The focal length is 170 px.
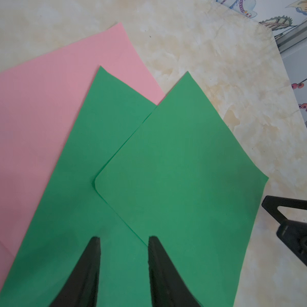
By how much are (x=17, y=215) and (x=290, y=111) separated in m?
0.51

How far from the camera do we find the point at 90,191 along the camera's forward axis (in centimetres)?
12.7

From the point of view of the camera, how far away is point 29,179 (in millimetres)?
105

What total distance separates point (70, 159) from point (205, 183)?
15.1 cm

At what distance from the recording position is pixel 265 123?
1.103 ft

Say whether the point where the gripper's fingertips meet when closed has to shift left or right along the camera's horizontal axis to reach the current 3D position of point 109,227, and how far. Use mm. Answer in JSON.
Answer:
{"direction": "left", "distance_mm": 19}

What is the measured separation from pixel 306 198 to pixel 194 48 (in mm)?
319

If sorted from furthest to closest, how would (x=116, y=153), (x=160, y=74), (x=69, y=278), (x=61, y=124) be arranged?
(x=160, y=74)
(x=116, y=153)
(x=61, y=124)
(x=69, y=278)

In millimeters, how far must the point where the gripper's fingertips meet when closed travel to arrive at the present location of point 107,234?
41

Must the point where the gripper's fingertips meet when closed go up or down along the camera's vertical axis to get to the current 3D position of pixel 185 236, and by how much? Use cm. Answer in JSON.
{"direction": "down", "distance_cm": 2.7}

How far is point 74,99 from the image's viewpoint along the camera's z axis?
0.14 m

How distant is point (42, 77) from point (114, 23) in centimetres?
10.4

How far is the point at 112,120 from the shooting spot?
0.498ft

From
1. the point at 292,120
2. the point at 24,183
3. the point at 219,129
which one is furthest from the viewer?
the point at 292,120

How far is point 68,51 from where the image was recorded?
140 mm

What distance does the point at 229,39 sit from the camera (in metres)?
0.33

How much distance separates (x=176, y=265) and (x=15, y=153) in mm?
159

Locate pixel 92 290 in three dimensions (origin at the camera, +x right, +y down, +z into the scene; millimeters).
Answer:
(-28, 58, 75)

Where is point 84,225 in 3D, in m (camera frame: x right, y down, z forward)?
(-0.051, 0.049, 0.120)

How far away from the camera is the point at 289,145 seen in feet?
1.23

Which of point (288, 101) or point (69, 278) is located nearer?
point (69, 278)

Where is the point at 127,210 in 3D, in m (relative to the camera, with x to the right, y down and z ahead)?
(-0.022, 0.044, 0.143)

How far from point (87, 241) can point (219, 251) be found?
0.481 ft

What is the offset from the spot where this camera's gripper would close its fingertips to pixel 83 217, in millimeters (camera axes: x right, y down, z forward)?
(-36, -4, 26)

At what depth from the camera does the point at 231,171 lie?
245 mm

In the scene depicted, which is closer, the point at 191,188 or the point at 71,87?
the point at 71,87

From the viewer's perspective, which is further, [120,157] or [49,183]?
[120,157]
